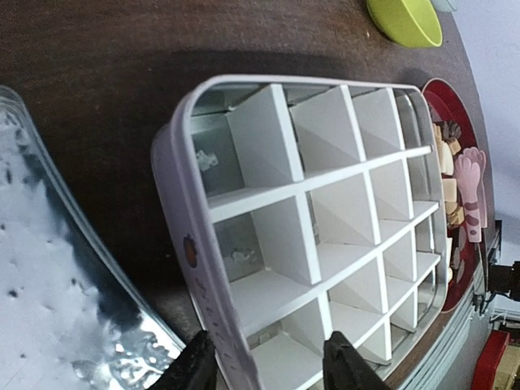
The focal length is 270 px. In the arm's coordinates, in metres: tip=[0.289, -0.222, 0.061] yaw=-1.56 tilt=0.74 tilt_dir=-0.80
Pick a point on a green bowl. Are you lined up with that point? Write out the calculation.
Green bowl: at (410, 23)
Spot straight below the gripper: (213, 304)
Offset right in the image ≈ 0.165 m
Offset up in the image ≈ 0.230 m
Image right, in the arm's axes = (cos(yaw), sin(yaw)) = (cos(-1.56), sin(-1.56)) = (0.011, -1.000)
Image up, in the arm's axes = (-sin(yaw), cos(yaw)) = (1.000, 0.011)
Move = offset right * image right + offset up * image up = 0.165 * (0.011, -1.000) + 0.230 * (1.000, 0.011) = (0.232, -0.162) m
Goal = tip + move = (0.289, -0.222) + (0.232, -0.162) = (0.521, -0.384) m
Distance to move = sqrt(0.232^2 + (-0.162)^2) = 0.283 m
Lined up (within 0.02 m)? 0.283 >= 0.02, so no
